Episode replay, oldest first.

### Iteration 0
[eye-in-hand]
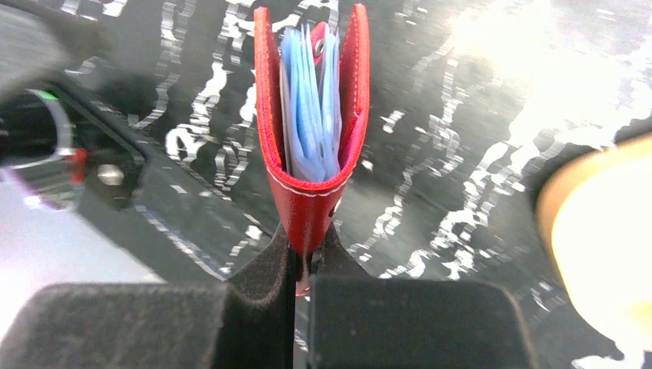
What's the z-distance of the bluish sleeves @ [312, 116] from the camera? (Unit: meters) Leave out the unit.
0.090
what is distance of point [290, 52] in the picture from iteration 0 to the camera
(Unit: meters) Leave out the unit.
0.096

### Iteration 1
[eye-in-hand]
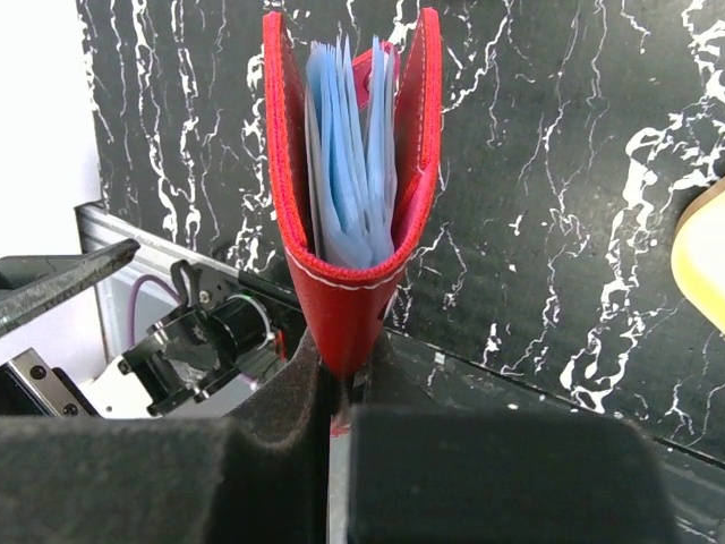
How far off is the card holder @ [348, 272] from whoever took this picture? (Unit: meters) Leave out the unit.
0.075
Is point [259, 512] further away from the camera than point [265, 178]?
No.
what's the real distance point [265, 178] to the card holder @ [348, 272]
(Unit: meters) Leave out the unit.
0.421

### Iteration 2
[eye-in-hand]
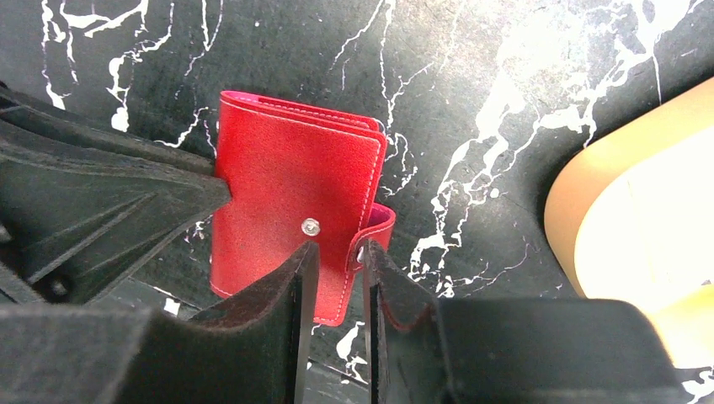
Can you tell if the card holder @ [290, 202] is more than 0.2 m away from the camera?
No.
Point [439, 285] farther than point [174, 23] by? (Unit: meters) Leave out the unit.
0.038
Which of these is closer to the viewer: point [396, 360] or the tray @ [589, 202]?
point [396, 360]
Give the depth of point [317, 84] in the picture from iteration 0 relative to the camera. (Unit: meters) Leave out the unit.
0.094

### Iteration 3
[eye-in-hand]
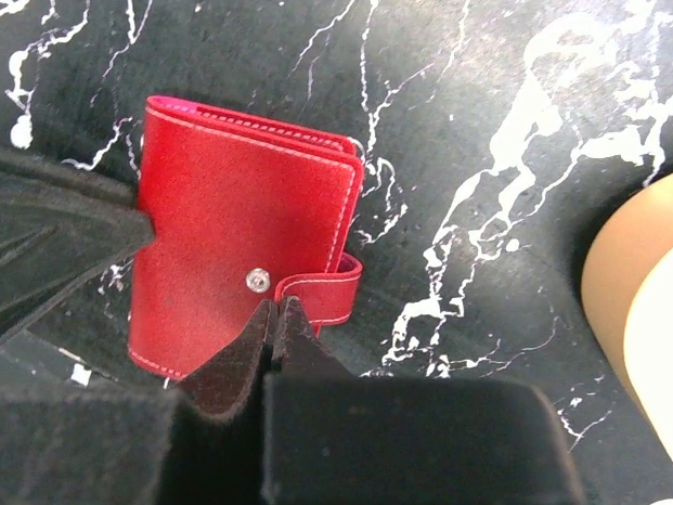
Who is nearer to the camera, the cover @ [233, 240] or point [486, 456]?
point [486, 456]
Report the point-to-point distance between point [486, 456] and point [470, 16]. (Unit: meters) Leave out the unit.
0.148
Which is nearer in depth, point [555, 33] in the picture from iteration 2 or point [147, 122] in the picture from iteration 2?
point [555, 33] in the picture from iteration 2
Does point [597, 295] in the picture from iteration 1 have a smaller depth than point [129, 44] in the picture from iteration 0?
No.
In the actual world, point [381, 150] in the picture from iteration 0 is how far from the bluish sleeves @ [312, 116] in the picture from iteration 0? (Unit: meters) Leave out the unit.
0.147
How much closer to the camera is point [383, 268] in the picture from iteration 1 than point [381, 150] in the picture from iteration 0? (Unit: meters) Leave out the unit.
0.156
